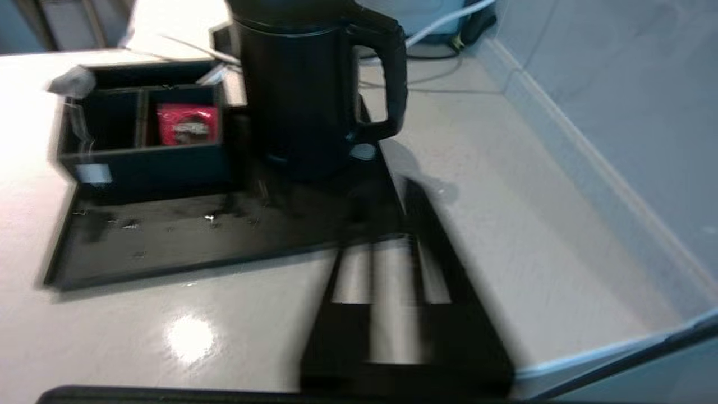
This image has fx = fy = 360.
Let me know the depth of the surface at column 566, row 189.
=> Estimated at 46.5 cm.
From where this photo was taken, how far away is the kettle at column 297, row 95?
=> 34.4 cm.
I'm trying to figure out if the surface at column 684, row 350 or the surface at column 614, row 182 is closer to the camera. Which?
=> The surface at column 684, row 350 sits closer.
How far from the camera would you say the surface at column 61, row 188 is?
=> I'd estimate 41.2 cm.
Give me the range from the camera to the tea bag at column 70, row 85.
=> The depth is 37.9 cm.
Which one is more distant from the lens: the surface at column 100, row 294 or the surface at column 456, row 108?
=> That's the surface at column 456, row 108.
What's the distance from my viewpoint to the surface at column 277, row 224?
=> Close to 39.0 cm.
